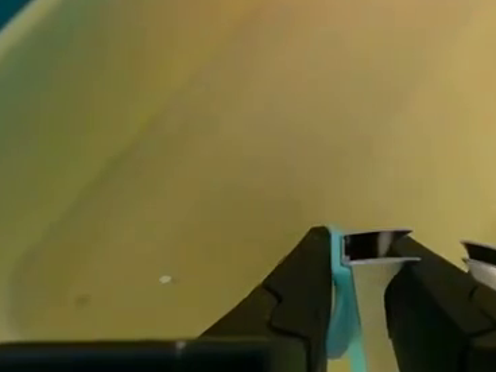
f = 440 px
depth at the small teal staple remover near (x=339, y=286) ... 8.9 cm
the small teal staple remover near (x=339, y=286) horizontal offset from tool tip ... 0.4 cm to the left
